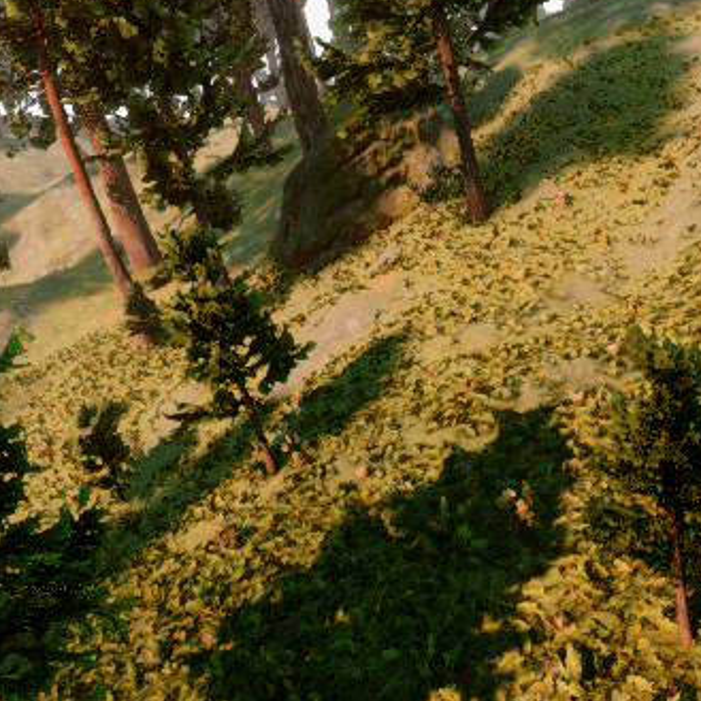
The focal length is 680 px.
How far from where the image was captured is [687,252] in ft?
57.2

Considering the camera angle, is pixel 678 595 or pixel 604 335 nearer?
pixel 678 595

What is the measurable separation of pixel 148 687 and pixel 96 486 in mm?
11651

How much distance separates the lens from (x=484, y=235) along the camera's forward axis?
73.8ft

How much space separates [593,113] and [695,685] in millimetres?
25383

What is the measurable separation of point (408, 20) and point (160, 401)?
55.5 ft

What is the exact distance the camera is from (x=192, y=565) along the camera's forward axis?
48.8 feet

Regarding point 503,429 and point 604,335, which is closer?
point 503,429

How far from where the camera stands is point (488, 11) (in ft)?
77.7

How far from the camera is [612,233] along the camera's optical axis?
2042 centimetres

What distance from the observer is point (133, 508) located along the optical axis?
74.6 feet

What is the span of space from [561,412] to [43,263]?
5324 cm

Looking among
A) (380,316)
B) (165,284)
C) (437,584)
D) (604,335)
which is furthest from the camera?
(165,284)

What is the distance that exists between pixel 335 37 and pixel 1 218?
135 ft

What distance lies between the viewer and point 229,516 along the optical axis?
16.5 meters

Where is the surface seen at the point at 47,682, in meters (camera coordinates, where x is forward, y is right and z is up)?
(6.96, -3.10, -3.43)

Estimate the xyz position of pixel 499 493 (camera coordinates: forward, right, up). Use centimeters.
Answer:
(1107, 246, -237)

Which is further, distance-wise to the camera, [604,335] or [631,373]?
[604,335]

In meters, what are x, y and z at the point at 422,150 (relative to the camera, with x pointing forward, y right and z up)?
(31.68, 3.37, 9.14)

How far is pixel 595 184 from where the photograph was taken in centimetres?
2336

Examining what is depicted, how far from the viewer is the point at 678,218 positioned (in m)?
18.7

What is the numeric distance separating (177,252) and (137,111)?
13.2m

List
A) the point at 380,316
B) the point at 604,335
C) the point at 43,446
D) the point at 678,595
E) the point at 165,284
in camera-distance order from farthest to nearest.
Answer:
the point at 165,284 → the point at 43,446 → the point at 380,316 → the point at 604,335 → the point at 678,595
